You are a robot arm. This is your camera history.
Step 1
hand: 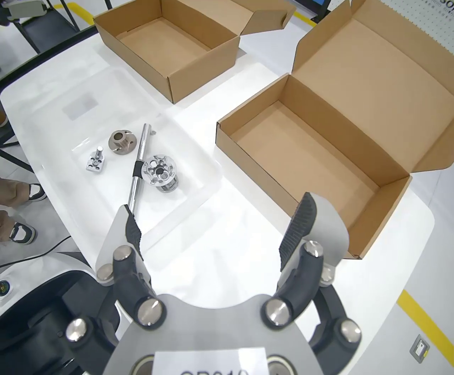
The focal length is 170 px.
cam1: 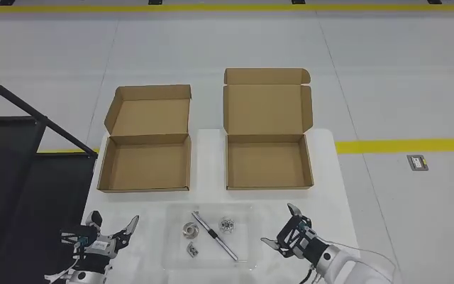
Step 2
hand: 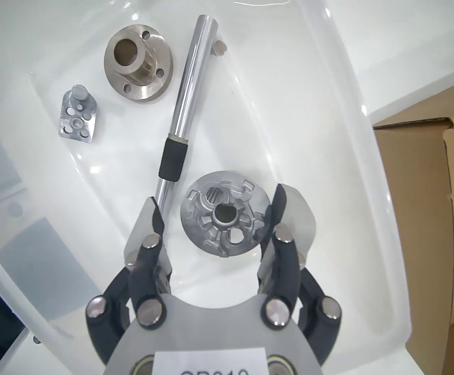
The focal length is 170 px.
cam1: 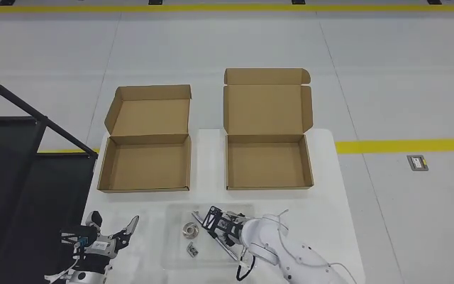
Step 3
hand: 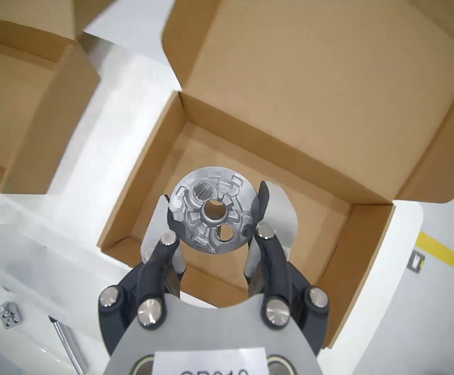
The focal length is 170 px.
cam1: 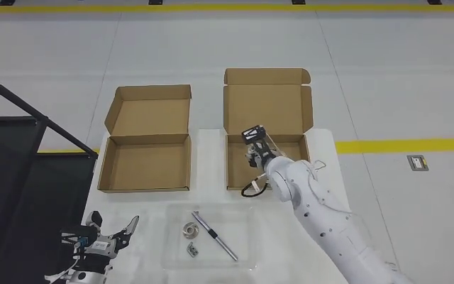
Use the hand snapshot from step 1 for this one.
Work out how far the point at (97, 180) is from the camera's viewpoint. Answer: Approximately 32.7 cm.
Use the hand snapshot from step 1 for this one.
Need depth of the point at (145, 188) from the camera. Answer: 32.9 cm, roughly.
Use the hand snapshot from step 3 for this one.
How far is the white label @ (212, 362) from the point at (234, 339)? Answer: Close to 0.9 cm.
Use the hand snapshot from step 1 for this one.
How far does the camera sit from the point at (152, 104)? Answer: About 38.9 cm from the camera.
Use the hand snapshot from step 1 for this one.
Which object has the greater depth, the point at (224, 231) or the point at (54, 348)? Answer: My answer is the point at (54, 348).
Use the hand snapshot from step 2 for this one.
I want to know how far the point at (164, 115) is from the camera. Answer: The camera is 15.1 cm from the point at (164, 115).
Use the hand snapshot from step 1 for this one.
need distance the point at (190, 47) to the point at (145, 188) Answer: Around 40.8 cm.
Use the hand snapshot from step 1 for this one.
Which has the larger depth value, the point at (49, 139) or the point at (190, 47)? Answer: It's the point at (190, 47).
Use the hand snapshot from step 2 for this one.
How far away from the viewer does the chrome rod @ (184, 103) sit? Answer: I'd say 13.3 cm.
